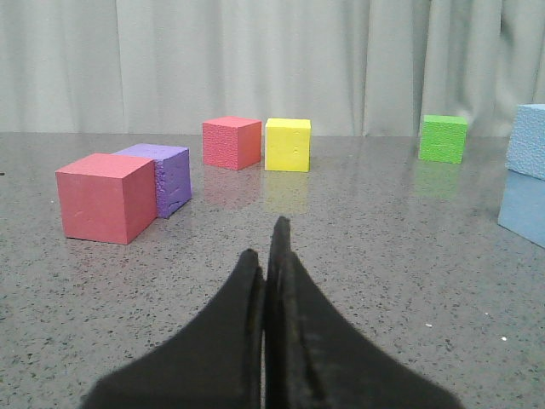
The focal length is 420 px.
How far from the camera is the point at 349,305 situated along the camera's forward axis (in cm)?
28.4

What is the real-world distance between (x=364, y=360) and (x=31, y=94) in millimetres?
830

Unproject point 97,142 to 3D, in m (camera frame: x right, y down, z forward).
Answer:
(-0.294, -0.072, 0.702)

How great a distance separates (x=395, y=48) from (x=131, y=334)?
0.667 metres

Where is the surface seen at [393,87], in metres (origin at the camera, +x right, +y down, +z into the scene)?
(0.221, -0.180, 0.769)

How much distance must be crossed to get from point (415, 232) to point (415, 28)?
0.492m

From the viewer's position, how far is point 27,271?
0.317 m

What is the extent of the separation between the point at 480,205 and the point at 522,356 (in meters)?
0.253

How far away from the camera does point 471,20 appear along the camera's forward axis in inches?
29.73

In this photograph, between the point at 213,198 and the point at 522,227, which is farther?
the point at 213,198

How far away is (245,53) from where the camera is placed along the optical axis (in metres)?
0.743

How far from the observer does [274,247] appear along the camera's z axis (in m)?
0.122

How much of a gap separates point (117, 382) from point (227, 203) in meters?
0.402

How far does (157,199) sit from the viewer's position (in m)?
0.406

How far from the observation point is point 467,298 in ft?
0.972

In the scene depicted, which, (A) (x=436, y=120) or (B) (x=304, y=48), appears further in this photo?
(B) (x=304, y=48)

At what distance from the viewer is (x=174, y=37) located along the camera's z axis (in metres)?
0.724

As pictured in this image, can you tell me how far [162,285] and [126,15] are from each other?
564 millimetres

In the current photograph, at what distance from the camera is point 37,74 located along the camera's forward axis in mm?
733

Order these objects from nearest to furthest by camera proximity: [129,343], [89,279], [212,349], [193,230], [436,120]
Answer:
[212,349]
[129,343]
[89,279]
[193,230]
[436,120]

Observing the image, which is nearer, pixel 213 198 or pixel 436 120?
pixel 213 198

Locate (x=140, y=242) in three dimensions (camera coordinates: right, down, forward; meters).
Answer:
(-0.115, 0.049, 0.364)

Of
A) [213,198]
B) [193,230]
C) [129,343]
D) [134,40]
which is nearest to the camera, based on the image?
[129,343]
